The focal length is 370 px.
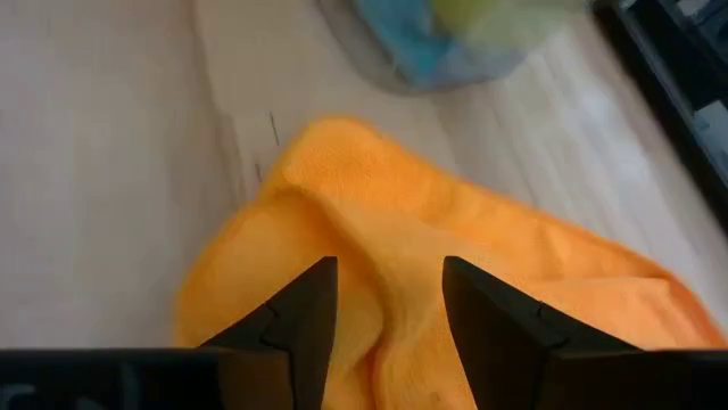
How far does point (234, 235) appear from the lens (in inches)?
4.73

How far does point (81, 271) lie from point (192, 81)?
0.078 metres

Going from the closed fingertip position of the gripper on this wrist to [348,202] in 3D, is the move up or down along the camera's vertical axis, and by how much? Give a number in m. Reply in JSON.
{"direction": "up", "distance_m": 0.020}

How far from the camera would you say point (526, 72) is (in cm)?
26.2

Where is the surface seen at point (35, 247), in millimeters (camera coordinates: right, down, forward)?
(-89, 11, 100)

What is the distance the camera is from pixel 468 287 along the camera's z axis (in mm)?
88

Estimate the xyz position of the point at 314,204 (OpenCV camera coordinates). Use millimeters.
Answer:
(-17, -1, 135)

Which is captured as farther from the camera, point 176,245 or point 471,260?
point 471,260

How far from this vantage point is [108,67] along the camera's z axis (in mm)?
129

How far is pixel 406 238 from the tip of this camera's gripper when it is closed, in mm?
38

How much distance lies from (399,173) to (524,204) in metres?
0.084

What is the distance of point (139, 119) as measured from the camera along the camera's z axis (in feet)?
0.416

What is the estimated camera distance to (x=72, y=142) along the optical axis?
0.114 meters

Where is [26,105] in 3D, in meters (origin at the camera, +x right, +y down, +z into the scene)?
(-0.103, -0.031, 0.113)

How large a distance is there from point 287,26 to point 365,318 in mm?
138

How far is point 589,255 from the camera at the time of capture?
0.678 ft

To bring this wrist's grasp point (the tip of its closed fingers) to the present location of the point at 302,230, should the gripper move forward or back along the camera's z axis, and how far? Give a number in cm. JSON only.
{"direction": "forward", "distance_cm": 2.2}

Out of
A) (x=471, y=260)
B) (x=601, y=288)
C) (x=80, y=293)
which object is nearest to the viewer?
(x=80, y=293)

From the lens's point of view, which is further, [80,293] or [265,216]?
[265,216]

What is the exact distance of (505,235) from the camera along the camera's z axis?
0.183 metres

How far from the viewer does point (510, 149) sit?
216mm

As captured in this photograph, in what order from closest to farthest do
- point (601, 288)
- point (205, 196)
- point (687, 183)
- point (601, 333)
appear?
point (601, 333)
point (205, 196)
point (601, 288)
point (687, 183)

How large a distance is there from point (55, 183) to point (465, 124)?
0.183 meters

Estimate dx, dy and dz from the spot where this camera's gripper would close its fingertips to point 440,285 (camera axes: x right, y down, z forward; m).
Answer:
(0.020, 0.012, 0.034)

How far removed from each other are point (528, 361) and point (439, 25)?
146mm

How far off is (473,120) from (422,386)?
14.8 cm

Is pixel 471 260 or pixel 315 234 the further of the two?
pixel 471 260
